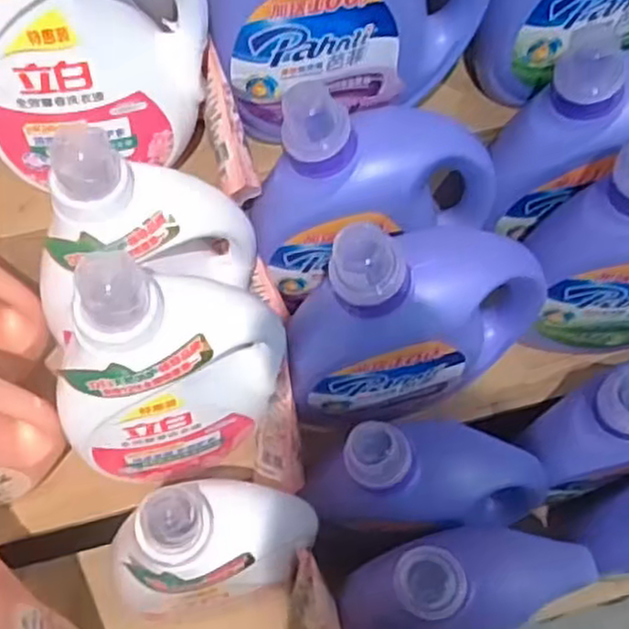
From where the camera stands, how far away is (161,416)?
1.906 ft

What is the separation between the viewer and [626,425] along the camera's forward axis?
27.04 inches

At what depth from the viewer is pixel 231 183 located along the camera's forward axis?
64.9cm

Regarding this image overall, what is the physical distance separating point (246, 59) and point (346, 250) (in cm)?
22.0

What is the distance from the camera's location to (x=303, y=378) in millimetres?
677

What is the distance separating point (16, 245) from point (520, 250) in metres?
0.470

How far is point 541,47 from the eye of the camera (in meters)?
0.737

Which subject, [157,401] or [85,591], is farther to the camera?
[85,591]

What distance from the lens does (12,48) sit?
544mm

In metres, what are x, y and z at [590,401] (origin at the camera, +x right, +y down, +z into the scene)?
(0.253, 0.084, 0.713)

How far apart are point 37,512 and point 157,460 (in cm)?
15.8

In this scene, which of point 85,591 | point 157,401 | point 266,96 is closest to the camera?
point 157,401

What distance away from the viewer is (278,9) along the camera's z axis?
1.999 ft

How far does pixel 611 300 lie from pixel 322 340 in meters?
0.288

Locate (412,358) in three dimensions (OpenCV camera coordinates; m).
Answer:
(0.080, 0.039, 0.628)

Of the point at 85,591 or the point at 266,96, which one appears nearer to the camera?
the point at 266,96

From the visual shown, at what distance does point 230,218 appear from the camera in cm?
65.4

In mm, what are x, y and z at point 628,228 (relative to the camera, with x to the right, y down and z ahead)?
(265, -71, 670)

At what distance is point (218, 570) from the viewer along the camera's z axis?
1.900 feet

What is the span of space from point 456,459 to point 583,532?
0.888 feet

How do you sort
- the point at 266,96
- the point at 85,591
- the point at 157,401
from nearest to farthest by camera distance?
the point at 157,401
the point at 266,96
the point at 85,591

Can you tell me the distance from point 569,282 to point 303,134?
302 mm
